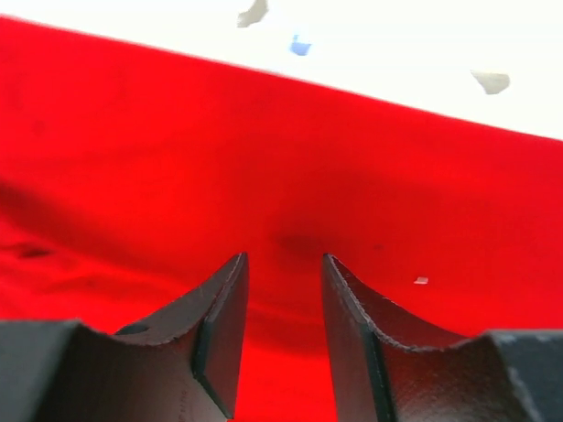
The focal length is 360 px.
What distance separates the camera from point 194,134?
0.500 ft

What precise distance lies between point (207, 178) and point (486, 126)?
4.56 inches

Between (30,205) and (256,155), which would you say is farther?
(30,205)

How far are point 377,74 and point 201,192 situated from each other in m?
0.088

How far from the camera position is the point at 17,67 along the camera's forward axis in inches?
5.98

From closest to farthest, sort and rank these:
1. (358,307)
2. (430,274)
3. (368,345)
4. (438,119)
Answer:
1. (368,345)
2. (358,307)
3. (438,119)
4. (430,274)

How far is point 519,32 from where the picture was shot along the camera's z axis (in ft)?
0.421

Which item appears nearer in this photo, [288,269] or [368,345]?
[368,345]

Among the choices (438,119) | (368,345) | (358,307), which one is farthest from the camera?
(438,119)

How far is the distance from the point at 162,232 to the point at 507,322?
17.0cm

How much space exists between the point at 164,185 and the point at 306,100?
7.3 cm

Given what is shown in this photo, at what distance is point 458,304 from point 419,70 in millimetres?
107

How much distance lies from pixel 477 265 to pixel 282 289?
90 mm

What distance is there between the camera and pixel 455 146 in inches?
5.62

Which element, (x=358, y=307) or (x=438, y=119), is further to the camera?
(x=438, y=119)

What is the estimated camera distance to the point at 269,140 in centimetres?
15.0

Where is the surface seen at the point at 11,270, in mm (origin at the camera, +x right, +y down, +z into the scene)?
(-145, 32, 193)

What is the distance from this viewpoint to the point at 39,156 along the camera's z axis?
6.46 inches

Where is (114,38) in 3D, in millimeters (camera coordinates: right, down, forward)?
(-66, -69, 145)

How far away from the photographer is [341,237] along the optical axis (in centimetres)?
16.2

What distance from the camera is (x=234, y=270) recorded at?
0.399ft

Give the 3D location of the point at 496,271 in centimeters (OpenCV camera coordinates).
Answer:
(9.7, 2.7, 15.9)

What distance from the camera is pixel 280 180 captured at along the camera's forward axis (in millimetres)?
156
